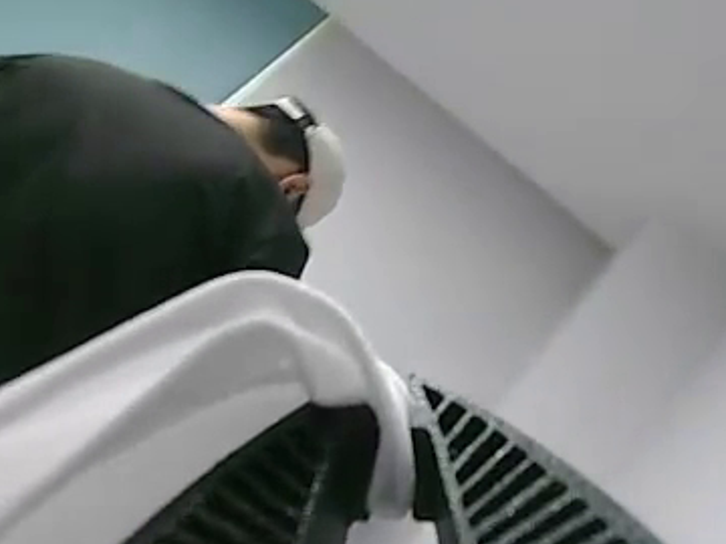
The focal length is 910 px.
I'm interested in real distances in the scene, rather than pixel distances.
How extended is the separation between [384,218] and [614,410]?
0.603m

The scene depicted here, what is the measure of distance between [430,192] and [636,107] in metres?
0.494

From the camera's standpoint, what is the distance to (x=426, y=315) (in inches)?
70.98

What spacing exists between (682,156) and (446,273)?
52.7 cm

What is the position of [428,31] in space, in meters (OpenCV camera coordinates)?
(0.128, -0.476, 1.788)

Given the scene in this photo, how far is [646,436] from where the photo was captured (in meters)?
1.555

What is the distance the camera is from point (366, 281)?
5.948 feet

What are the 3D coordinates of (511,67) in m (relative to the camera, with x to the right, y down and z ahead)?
(0.278, -0.386, 1.694)

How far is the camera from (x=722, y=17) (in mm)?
1295

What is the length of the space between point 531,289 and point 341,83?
0.595m

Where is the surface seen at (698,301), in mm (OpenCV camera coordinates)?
(621, 55, 1649)

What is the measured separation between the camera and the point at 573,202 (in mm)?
1862

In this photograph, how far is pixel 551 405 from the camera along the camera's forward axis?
158.8 centimetres

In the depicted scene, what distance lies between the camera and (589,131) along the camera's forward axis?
1.675m

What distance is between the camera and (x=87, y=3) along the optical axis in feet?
6.432

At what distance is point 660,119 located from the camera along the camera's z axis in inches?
60.21
